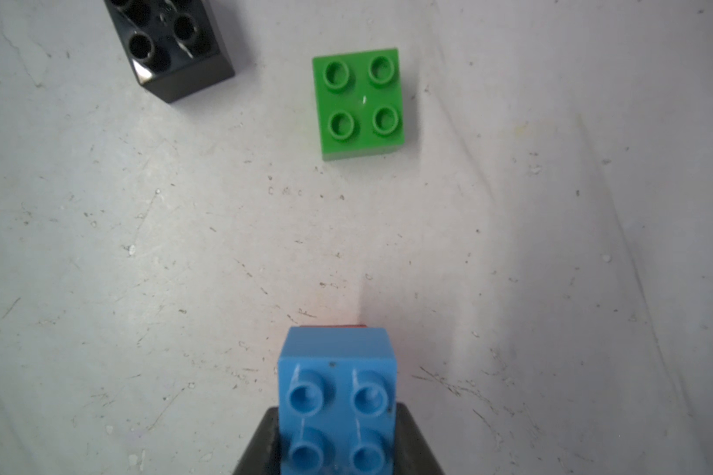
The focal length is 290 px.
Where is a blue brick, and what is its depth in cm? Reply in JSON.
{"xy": [336, 365], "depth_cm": 7.5}
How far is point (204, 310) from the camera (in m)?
0.136
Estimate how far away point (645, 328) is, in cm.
14.6
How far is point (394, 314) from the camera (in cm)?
14.0
